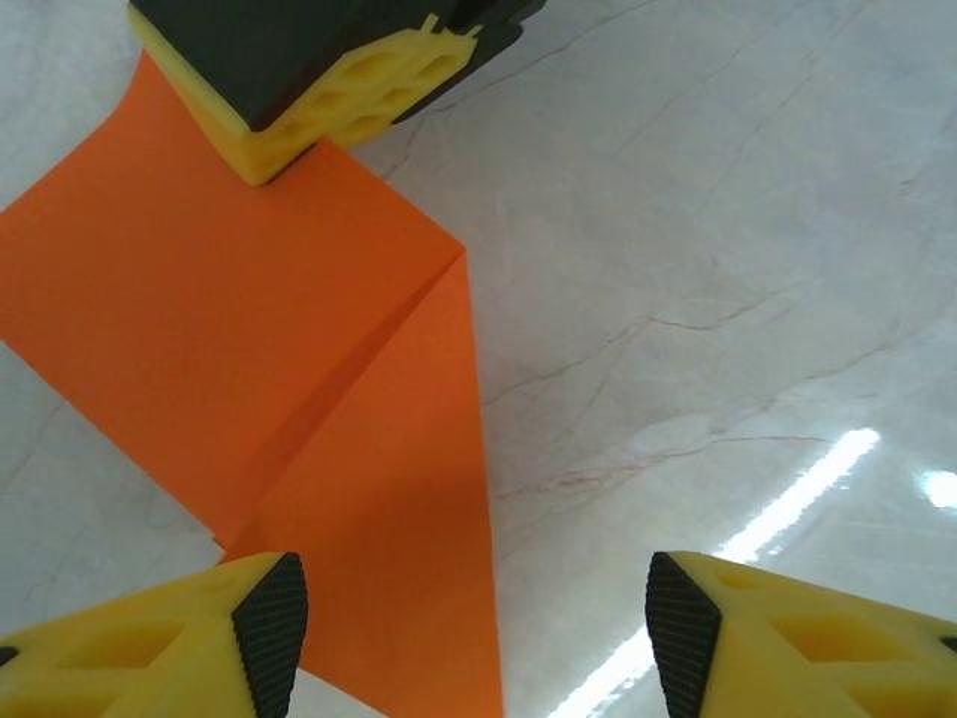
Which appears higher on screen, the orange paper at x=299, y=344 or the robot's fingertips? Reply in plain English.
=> In the image, the orange paper at x=299, y=344 appears higher than the robot's fingertips.
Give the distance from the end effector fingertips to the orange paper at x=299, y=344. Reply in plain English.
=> Straight-line range from the fingertips to the orange paper at x=299, y=344: 7.9 cm.
